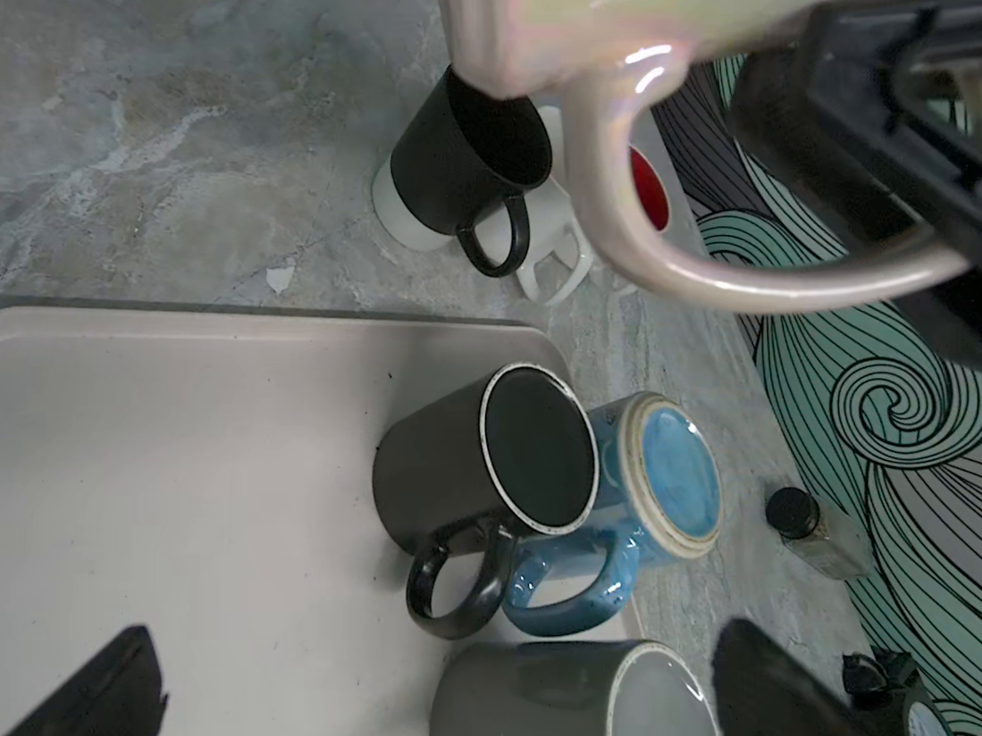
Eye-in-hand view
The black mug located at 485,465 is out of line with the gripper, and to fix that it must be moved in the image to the left.
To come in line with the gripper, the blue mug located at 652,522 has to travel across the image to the left.
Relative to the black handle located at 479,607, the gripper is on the left.
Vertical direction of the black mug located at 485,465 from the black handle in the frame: up
